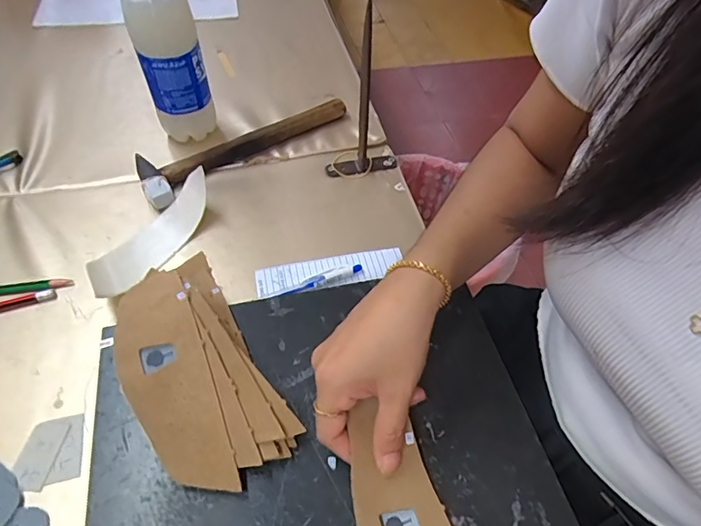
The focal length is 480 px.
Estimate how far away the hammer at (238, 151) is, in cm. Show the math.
Edge pixels: (136, 173), (345, 113)
Physical size across the view: about 24.9 cm
Size in pixels = sqrt((345 - 136)^2 + (173 - 113)^2) = 217 px
Depth = focal length * physical size / size in pixels = 480 * 24.9 / 217 = 55.1 cm
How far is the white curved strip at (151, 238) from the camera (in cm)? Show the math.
Edge pixels: (93, 291), (206, 193)
Physical size across the view: about 13.9 cm
Size in pixels = sqrt((206 - 93)^2 + (291 - 193)^2) = 150 px
Depth = focal length * physical size / size in pixels = 480 * 13.9 / 150 = 44.5 cm
